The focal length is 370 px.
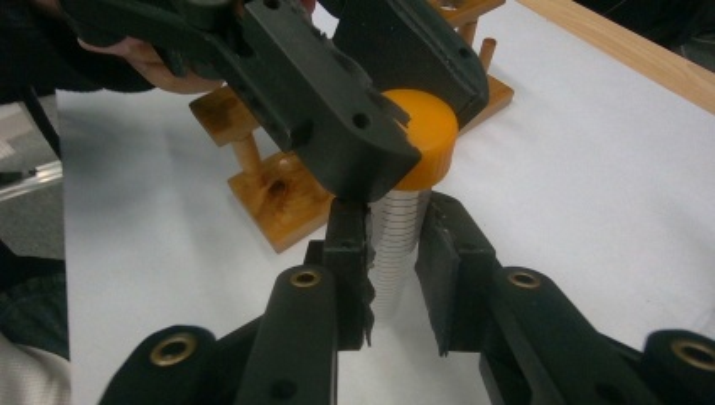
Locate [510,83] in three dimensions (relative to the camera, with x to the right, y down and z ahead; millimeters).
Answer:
(144, -111, 342)

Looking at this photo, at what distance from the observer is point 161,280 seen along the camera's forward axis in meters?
0.232

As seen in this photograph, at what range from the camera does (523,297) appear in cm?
6.5

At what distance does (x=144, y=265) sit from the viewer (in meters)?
0.239

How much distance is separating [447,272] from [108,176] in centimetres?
30.2

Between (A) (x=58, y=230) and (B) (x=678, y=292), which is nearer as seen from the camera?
(B) (x=678, y=292)

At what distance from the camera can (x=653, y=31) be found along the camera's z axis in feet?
4.174

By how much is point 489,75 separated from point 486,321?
327mm

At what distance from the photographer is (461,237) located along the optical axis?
0.078 meters

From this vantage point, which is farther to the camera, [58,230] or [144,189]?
[58,230]

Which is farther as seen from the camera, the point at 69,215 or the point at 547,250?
the point at 69,215

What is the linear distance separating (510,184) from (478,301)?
0.216 metres

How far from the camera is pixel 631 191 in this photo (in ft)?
0.866

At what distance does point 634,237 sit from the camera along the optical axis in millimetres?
241

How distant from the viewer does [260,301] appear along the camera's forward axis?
22.2 centimetres

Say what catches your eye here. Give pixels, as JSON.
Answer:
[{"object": "clear tube", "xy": [397, 223]}]

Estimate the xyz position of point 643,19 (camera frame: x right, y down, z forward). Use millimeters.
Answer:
(980, -625, 1246)

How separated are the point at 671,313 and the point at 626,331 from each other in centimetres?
3.2
